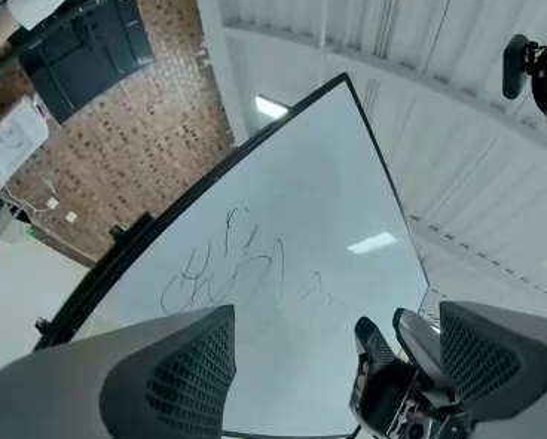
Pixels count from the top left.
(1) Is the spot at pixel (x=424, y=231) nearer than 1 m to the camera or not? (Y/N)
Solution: N
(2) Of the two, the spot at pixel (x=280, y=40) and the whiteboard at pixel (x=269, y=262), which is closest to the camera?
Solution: the whiteboard at pixel (x=269, y=262)
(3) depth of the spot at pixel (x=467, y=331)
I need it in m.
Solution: 0.056 m
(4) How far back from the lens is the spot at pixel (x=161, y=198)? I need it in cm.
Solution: 283.7 cm
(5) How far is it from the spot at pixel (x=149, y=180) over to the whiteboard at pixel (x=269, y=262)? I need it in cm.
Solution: 258.9 cm
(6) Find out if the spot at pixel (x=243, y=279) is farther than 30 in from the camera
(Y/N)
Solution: N
